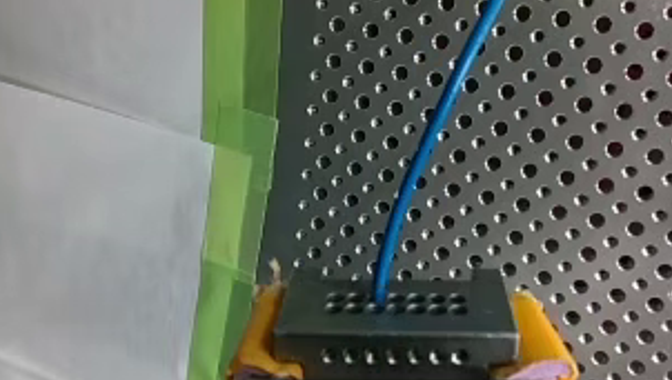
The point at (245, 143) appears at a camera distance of 0.422 m.
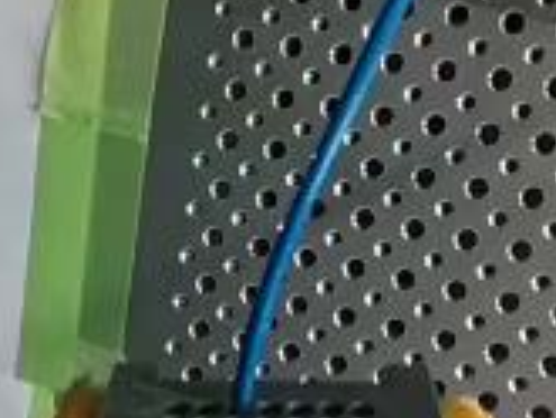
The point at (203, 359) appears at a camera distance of 0.421 m.
